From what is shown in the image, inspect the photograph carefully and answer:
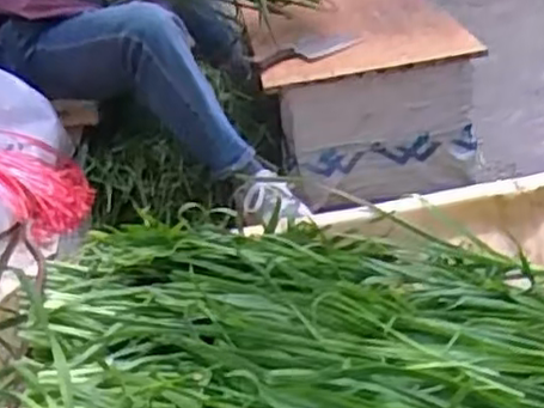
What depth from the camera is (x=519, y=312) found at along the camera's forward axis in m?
0.74

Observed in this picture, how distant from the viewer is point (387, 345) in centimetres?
64.4

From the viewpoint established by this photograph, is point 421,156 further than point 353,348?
Yes

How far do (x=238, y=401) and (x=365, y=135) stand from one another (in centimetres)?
96.5

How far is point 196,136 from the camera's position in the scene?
4.790 ft

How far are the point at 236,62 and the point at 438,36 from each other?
1.868 ft

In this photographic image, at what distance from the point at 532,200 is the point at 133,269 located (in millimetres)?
407

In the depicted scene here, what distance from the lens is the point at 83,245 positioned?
786mm

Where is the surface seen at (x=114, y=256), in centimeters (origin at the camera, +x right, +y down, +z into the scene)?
(-15.1, 5.0, 76.4)

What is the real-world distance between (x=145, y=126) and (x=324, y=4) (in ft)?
1.40

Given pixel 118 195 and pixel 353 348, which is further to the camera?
pixel 118 195

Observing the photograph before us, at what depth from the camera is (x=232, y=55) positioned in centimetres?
182.2

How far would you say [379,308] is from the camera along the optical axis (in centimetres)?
69.0

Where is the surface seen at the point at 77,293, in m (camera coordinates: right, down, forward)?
(-0.173, 0.080, 0.707)

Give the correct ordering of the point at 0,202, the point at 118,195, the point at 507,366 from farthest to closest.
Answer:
the point at 118,195
the point at 0,202
the point at 507,366

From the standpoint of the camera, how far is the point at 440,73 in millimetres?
1384

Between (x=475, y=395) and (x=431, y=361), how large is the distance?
4.1cm

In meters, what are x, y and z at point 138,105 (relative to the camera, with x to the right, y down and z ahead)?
(-0.252, -0.185, 1.506)

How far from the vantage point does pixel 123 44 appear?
1392mm

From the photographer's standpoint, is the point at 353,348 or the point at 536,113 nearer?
the point at 353,348

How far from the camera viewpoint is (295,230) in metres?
0.81

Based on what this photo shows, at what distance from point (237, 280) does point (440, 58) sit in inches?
31.13

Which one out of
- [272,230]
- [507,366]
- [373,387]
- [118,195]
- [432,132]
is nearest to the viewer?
[373,387]
